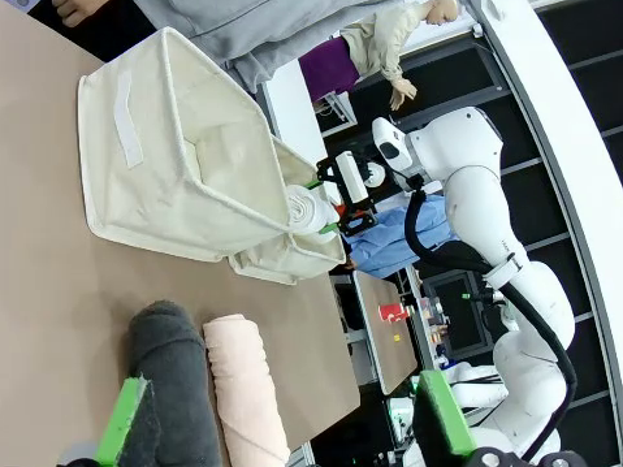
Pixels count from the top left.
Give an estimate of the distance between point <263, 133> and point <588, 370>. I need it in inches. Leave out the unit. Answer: 153.6
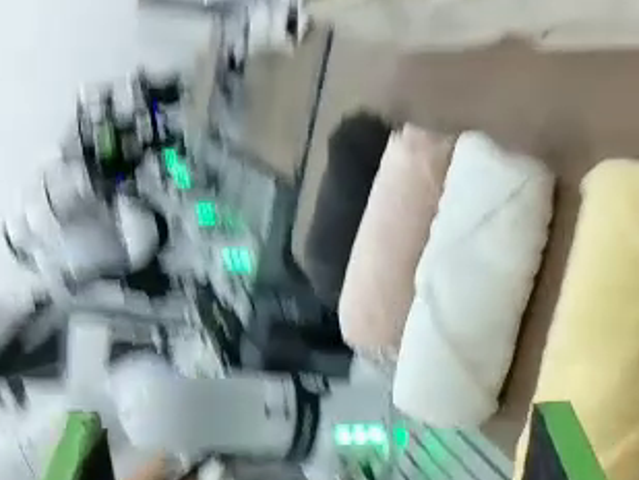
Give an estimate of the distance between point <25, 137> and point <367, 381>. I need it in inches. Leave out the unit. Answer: 163.3
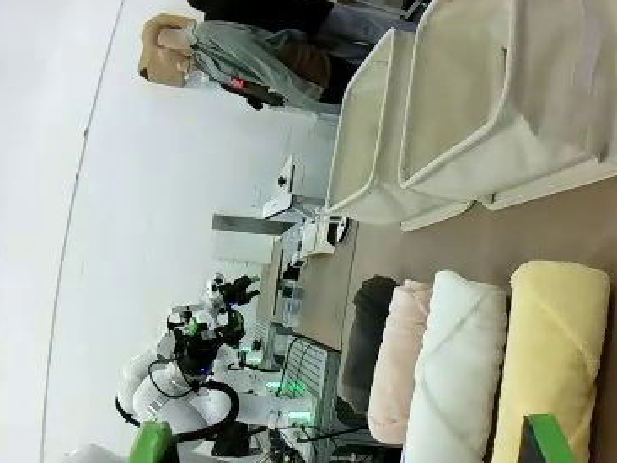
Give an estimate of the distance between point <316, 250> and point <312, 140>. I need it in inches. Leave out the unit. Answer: 111.2
